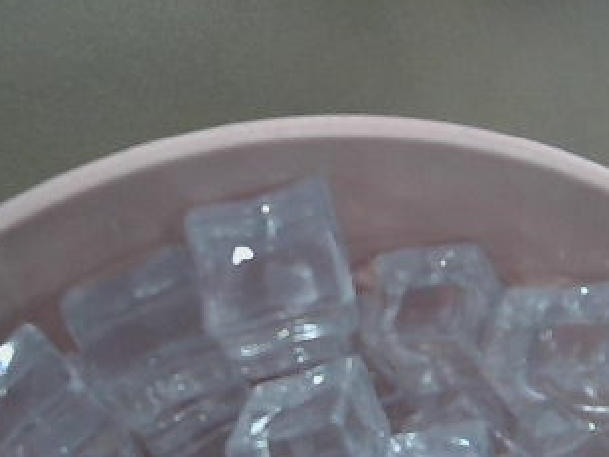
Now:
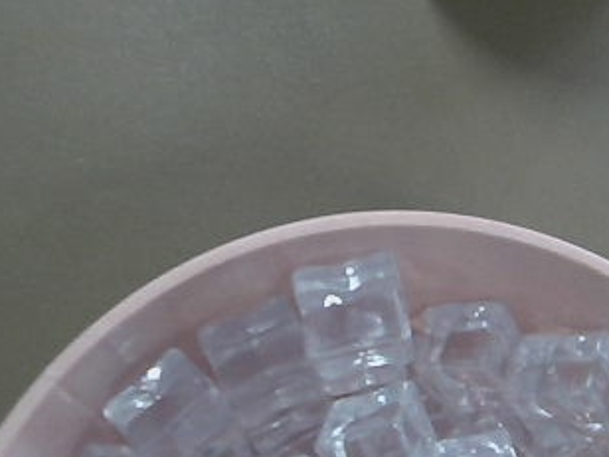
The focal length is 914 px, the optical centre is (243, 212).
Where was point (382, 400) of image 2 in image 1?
[318, 382]
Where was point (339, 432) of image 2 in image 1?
[260, 428]
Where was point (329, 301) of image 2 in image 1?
[238, 256]
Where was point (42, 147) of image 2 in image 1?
out of view
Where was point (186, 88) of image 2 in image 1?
out of view
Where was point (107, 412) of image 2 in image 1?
out of view
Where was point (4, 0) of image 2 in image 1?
out of view
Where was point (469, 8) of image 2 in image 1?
out of view
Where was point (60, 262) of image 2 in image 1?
out of view
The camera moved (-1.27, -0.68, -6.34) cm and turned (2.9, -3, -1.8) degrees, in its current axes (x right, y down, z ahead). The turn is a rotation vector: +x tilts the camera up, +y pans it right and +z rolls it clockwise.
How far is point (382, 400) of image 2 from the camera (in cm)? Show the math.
Same point in image 1: (318, 382)
Lens distortion: small
With the camera's turn undone = (318, 382) rotated by (-2.9, 3, 1.8) degrees = (361, 435)
Shift in y = 435 − 400 = 35 px
Pixels from centre = 435 − 212 = 223 px
Depth = (focal length × move down − pixels from centre × move ahead) ÷ shift = (914 × (-0.68) − 223 × (-6.34)) ÷ 35 = (-621.52 − (-1413.82)) ÷ 35 = 792.3 ÷ 35 = 22.6 cm
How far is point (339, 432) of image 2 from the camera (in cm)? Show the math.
Same point in image 1: (260, 428)
Lens distortion: small
With the camera's turn undone = (260, 428) rotated by (-2.9, 3, 1.8) degrees = (301, 479)
Shift in y = 479 − 432 = 47 px
Pixels from centre = 479 − 212 = 267 px
Depth = (focal length × move down − pixels from centre × move ahead) ÷ shift = (914 × (-0.68) − 267 × (-6.34)) ÷ 47 = (-621.52 − (-1692.78)) ÷ 47 = 1071.26 ÷ 47 = 22.8 cm
